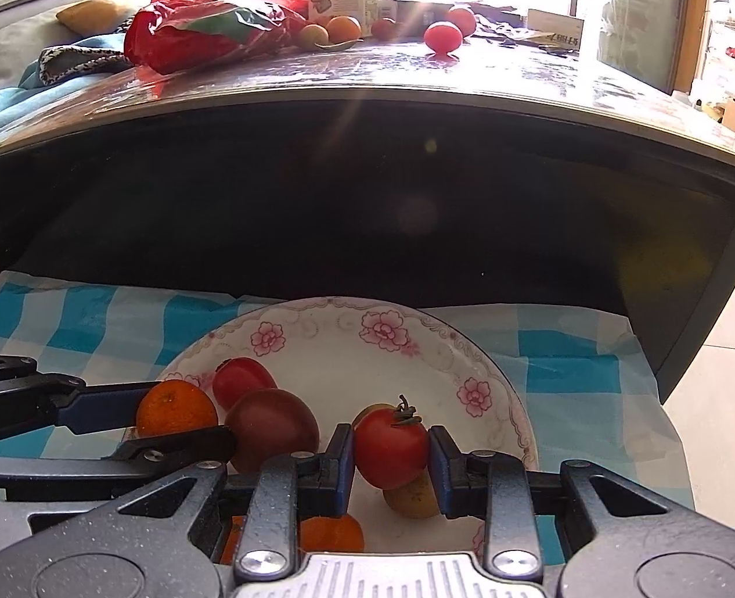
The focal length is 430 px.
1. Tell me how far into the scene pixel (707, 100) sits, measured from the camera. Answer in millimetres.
1287 mm
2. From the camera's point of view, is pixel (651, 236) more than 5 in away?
yes
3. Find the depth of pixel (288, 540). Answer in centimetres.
5.9 cm
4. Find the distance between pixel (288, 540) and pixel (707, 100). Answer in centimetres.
213.1 cm
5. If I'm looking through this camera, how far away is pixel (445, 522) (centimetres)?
15.4 cm
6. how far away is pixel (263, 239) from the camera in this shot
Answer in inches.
9.5 in
